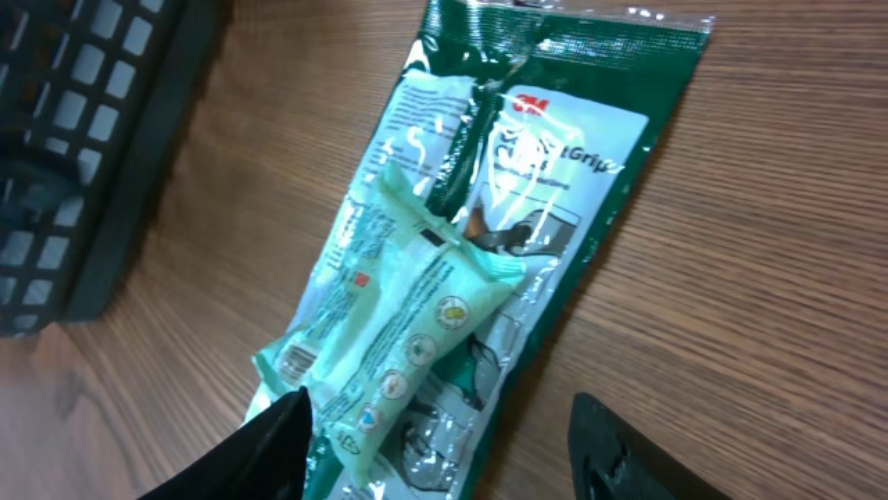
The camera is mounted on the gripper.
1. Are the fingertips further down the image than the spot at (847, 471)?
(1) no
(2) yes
(1)
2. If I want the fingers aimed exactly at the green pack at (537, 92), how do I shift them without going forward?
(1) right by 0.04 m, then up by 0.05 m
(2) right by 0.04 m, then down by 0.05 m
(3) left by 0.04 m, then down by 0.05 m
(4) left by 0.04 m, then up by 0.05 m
(1)
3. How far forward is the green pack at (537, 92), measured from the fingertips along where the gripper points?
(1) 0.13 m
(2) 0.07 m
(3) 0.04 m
(1)
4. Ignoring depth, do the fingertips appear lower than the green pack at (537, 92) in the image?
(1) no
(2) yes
(2)
